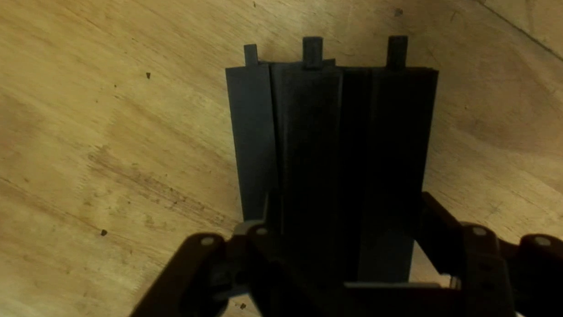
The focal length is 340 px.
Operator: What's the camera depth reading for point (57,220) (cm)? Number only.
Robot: 29.5
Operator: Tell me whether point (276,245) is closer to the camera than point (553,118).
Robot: Yes
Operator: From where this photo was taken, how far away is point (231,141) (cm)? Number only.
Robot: 26.6
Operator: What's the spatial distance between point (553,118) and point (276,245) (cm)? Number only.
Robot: 24.9
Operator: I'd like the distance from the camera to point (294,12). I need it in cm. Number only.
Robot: 23.9
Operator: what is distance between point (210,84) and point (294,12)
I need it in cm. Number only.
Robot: 8.1
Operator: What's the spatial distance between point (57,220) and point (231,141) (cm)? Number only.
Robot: 17.2
